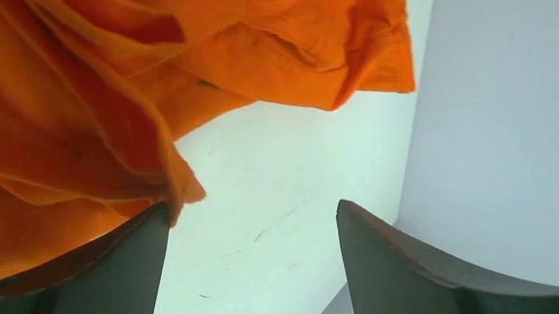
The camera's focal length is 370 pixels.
<question>Which way must you shift to be aligned with the orange cloth at (73,77): left or right? Answer in JSON.</question>
<answer>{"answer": "left"}</answer>
